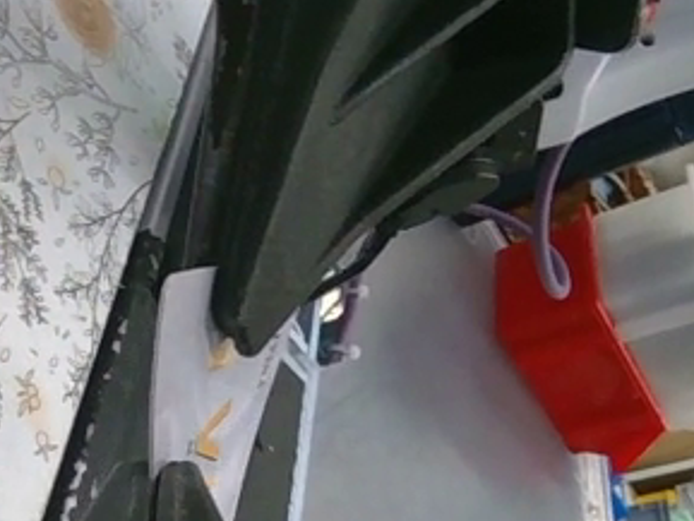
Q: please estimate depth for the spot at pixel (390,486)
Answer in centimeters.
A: 55.7 centimeters
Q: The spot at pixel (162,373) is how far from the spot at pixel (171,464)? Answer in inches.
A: 0.6 inches
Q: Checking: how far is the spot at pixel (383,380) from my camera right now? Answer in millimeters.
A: 596 millimeters
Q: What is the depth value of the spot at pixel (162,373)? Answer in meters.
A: 0.143 meters
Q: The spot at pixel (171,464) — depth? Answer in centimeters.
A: 13.1 centimeters
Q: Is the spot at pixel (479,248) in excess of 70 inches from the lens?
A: No
